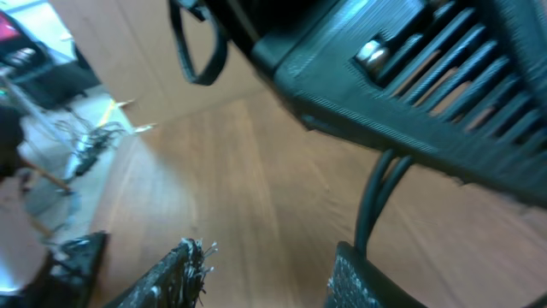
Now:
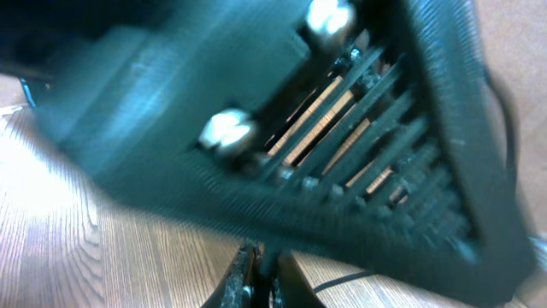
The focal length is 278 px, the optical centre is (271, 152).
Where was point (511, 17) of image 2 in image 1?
out of view
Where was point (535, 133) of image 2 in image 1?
out of view
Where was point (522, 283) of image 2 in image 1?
out of view
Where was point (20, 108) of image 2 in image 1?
[149, 126]
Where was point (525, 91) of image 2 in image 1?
out of view
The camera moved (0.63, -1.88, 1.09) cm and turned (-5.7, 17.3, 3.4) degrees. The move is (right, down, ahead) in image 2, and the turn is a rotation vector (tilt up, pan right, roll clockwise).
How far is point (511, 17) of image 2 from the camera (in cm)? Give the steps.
Same point in image 1: out of view, so can't triangulate
Depth by eye ≈ 28.5 cm
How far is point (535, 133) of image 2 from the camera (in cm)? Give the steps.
Same point in image 1: out of view, so can't triangulate
Depth by eye ≈ 30.3 cm
